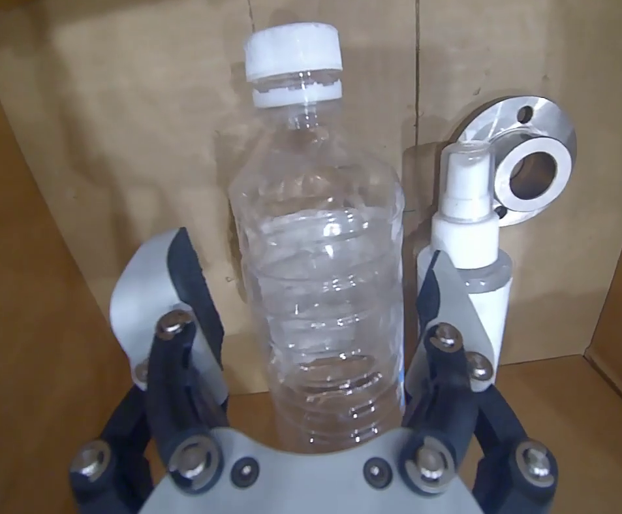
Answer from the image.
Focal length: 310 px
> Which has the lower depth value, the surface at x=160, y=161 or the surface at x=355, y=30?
The surface at x=355, y=30
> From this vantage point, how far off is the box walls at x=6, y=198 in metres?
0.131 metres
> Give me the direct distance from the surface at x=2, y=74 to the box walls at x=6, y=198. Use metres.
0.055 metres
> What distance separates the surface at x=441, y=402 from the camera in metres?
0.073 metres
